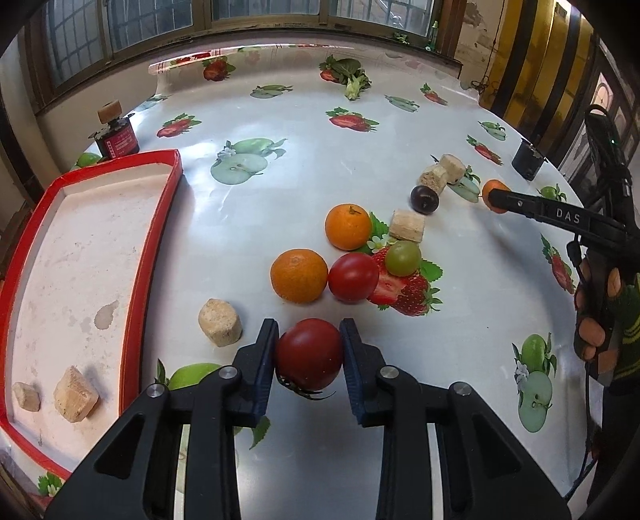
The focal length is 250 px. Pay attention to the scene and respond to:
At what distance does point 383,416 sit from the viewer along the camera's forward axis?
6.4 cm

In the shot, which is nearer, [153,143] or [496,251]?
[496,251]

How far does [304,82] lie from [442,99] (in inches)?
14.60

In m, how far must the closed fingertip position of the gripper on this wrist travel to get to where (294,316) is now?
0.026

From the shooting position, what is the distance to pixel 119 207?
19.3 cm

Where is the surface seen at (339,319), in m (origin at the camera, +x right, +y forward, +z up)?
(0.021, 0.156, -0.037)

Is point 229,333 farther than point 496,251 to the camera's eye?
No

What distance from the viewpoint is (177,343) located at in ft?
0.453

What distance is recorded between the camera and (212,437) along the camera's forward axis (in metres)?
0.048

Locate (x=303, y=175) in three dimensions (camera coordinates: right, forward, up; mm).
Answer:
(-4, 234, 86)

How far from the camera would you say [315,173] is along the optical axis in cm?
23.7

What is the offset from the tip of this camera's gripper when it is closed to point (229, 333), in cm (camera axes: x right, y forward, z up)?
(-4.4, 0.2, -0.6)

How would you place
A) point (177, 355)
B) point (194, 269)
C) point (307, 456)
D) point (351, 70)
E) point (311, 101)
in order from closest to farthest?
point (307, 456) < point (177, 355) < point (194, 269) < point (311, 101) < point (351, 70)

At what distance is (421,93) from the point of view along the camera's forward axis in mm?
470

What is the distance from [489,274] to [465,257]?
0.031 meters

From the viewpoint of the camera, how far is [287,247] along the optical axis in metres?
0.185

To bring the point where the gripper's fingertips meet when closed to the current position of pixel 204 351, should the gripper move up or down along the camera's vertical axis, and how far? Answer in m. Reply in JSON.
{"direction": "down", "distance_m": 0.021}

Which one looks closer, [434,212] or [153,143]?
[434,212]

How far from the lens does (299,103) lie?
35.1 centimetres

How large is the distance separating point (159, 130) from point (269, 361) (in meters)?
0.396

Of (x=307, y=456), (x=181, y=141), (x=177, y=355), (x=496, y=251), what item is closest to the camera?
(x=307, y=456)

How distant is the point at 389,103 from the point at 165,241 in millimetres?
457

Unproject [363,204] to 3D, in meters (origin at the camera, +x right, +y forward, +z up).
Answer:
(0.051, 0.216, 0.053)

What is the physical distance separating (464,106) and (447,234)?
576mm

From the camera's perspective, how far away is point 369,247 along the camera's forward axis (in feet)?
0.622

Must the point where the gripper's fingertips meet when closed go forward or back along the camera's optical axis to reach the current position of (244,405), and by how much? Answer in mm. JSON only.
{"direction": "back", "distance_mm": 64}

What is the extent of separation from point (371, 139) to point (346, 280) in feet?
0.765
